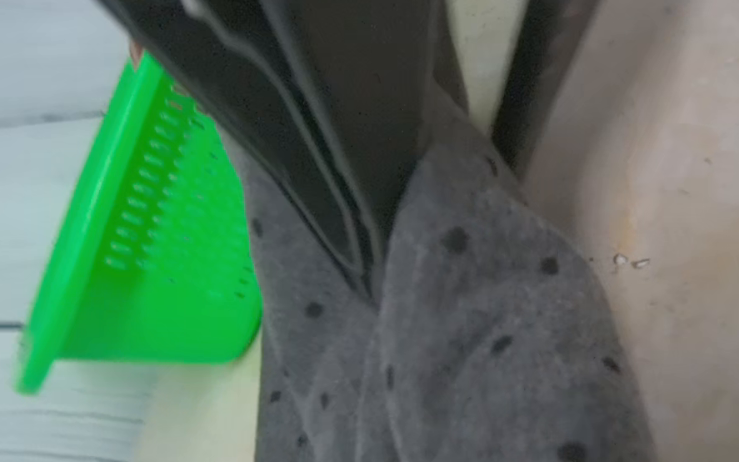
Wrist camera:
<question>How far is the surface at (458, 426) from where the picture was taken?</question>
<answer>7.9 cm.</answer>
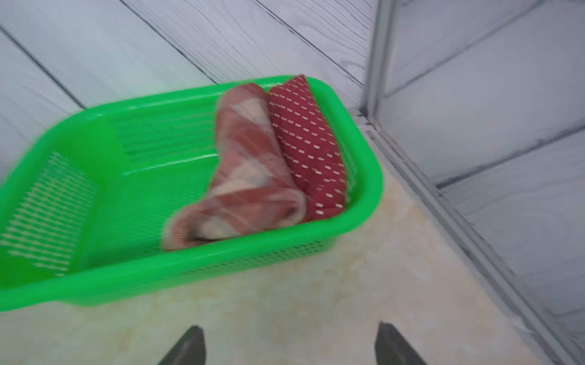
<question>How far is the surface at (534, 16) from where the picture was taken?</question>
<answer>25.6 cm.</answer>
